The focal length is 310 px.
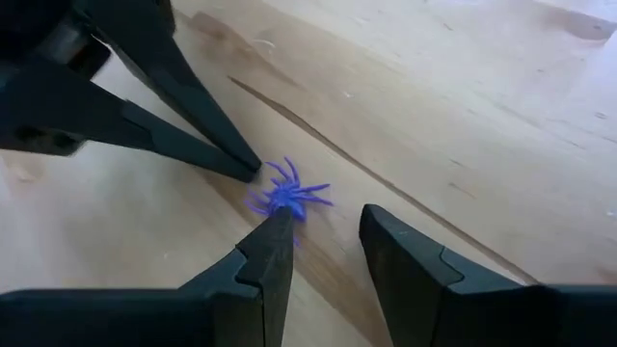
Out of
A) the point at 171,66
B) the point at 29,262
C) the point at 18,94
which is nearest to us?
the point at 18,94

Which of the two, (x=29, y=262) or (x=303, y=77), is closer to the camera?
(x=303, y=77)

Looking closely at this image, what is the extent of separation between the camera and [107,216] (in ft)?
0.523

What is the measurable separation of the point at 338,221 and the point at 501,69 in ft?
0.265

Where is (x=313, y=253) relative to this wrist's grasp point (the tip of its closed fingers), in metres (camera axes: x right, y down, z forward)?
(-0.008, 0.012, 0.007)

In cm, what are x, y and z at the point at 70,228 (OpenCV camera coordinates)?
(-12.7, 3.1, 16.6)

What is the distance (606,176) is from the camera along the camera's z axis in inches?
3.61

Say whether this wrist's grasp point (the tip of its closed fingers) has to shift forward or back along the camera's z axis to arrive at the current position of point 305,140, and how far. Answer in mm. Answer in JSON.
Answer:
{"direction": "forward", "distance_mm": 23}

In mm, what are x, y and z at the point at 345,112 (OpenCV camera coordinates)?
(16, -25, 130)

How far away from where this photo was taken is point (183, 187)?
0.148m

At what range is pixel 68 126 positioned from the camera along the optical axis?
95 millimetres

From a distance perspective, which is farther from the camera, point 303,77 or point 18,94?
point 303,77

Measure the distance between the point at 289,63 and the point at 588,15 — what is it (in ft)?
0.373

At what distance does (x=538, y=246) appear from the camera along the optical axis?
92 mm

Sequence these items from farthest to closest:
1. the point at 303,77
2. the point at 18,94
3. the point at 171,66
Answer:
the point at 303,77, the point at 171,66, the point at 18,94

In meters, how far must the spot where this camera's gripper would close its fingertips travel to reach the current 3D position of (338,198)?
0.013

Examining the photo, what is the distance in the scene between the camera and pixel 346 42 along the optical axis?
0.140 m

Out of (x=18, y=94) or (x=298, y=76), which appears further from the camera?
(x=298, y=76)

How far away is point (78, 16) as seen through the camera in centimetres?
9.9

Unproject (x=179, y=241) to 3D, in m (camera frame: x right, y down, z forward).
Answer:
(-0.057, 0.031, 0.139)

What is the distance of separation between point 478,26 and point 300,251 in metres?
0.111

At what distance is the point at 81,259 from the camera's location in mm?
156

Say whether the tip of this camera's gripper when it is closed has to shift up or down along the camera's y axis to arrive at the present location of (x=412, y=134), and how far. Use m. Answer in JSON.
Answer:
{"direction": "up", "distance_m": 0.033}

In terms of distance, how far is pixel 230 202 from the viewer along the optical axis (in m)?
0.136

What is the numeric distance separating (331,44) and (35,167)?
19.9 centimetres

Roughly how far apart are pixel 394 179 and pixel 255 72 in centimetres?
8.7

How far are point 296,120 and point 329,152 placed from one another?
0.074 ft
